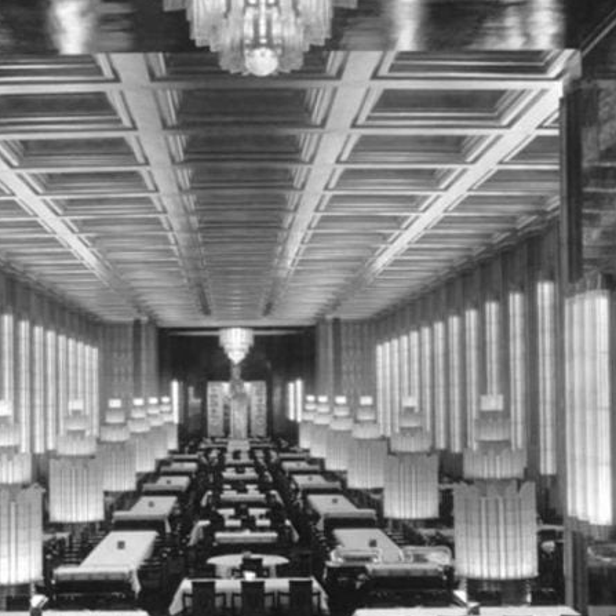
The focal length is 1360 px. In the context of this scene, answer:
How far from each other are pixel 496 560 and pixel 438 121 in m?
5.22

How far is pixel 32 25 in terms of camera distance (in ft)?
34.3

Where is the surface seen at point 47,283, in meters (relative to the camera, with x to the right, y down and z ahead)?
(-6.28, -0.60, 32.65)

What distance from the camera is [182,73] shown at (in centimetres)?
1281

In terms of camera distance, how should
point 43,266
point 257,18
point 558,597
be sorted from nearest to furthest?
point 257,18 → point 558,597 → point 43,266

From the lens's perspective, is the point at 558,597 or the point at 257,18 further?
the point at 558,597

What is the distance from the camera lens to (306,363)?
58.4 metres

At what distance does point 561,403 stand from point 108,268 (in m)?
17.3

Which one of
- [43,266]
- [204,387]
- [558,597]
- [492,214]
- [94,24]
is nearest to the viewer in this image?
[94,24]

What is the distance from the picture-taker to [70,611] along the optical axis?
48.7 feet

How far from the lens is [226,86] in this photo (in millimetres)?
13295

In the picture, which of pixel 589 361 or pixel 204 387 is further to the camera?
pixel 204 387

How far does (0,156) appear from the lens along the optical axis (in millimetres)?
16289

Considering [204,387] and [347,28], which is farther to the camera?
[204,387]

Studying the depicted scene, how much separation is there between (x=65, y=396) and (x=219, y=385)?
2935 cm

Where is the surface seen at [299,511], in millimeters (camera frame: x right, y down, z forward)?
(-173, 4265, 28334)

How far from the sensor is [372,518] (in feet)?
78.7

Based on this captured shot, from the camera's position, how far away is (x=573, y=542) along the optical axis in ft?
40.4

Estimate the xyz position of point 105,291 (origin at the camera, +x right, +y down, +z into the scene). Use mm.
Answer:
(-5181, -423, 34689)

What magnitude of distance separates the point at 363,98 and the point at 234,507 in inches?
566

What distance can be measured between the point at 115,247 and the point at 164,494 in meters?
8.58

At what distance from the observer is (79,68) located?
42.1 feet

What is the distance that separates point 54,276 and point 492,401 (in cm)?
1589
